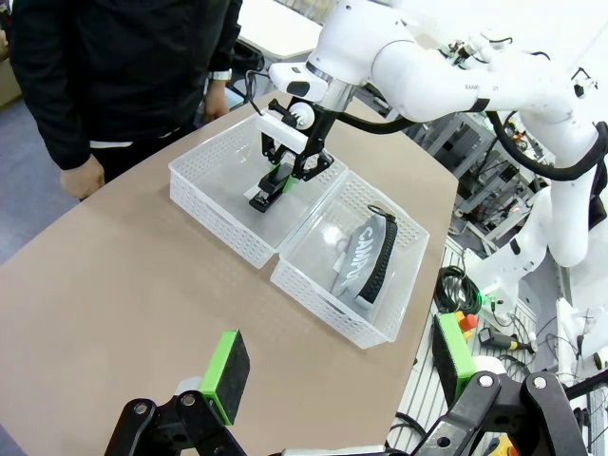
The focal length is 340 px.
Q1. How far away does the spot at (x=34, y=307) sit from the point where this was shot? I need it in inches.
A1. Estimated at 13.6 inches.

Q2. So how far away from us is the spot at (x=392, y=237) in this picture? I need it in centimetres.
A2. I'd say 57.7 centimetres.

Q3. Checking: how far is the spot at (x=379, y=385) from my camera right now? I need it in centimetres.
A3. I'd estimate 51.1 centimetres.

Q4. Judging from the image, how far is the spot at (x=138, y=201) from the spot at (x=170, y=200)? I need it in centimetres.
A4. It's about 5.5 centimetres.

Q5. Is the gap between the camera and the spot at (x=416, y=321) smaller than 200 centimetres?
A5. Yes

